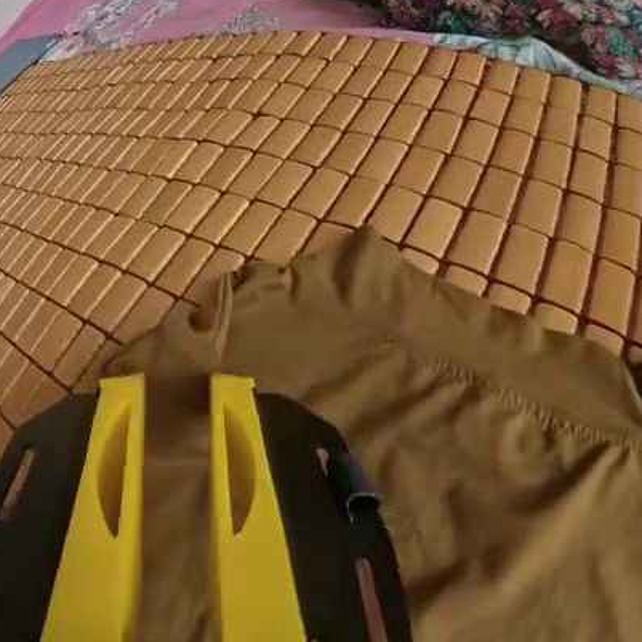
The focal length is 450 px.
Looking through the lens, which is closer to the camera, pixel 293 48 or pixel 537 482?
pixel 537 482

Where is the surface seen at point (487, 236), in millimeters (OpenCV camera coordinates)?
(86, -43, 230)

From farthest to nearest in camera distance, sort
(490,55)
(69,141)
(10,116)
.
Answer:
1. (10,116)
2. (69,141)
3. (490,55)

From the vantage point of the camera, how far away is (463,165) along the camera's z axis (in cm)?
25.7

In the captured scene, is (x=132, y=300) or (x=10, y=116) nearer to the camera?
(x=132, y=300)

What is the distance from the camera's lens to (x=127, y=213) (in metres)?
0.285

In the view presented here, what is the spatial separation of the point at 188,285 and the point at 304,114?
0.153m

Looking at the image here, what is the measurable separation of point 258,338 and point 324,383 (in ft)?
0.132

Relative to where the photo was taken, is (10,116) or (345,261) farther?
(10,116)

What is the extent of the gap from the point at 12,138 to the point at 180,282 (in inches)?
14.80

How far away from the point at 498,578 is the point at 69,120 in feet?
1.665

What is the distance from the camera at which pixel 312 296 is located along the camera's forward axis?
0.224 meters

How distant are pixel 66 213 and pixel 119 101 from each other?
15.5 cm

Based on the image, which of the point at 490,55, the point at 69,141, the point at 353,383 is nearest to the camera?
the point at 353,383

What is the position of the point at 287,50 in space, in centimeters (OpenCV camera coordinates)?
(-1.4, -22.8, 35.3)

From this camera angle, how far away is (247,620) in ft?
0.186

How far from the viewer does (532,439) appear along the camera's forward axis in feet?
0.577

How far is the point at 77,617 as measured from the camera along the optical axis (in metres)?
0.049

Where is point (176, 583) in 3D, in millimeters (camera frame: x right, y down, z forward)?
(-55, 110, 161)

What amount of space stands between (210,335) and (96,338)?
7.5 cm

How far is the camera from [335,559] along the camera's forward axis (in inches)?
2.77

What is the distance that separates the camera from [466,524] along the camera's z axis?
6.42 inches

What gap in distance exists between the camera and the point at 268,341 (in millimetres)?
216
